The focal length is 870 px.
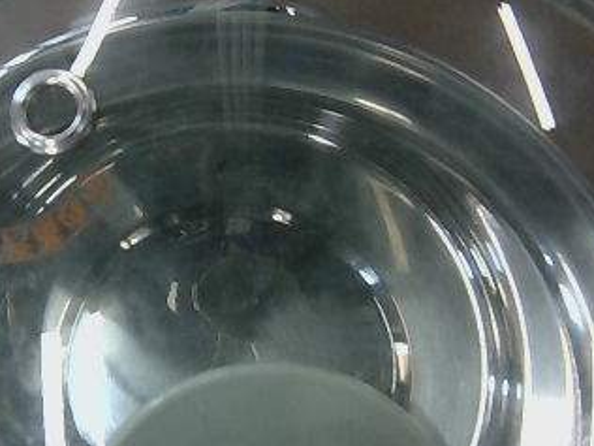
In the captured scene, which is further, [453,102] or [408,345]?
[408,345]

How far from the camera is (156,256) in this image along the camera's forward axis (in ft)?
0.936

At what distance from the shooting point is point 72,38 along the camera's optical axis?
0.211m

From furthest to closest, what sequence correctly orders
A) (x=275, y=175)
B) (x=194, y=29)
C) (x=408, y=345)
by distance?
(x=408, y=345)
(x=275, y=175)
(x=194, y=29)

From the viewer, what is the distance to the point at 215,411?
16.3 cm

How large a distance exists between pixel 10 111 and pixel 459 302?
15.1 centimetres

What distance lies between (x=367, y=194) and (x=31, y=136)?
0.106 metres

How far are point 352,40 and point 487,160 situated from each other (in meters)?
0.051

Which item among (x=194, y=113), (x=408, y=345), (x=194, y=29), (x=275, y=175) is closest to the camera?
(x=194, y=29)

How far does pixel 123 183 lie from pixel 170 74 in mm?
45

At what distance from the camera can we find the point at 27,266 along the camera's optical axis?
25.6 cm

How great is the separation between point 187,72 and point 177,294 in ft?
0.282

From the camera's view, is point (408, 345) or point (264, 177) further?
point (408, 345)

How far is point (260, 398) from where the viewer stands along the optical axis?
164 millimetres

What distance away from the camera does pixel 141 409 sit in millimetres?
163

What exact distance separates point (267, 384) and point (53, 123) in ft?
0.331

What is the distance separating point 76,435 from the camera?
0.271 metres

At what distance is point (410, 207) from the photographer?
10.74 inches

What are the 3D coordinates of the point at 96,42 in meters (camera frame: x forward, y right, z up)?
(0.214, -0.050, 0.045)

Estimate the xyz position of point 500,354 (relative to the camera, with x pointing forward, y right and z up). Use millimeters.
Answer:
(278, 63, -41)

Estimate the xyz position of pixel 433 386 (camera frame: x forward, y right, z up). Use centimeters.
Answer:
(29.6, 4.5, -5.5)

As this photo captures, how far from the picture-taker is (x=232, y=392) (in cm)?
16.4
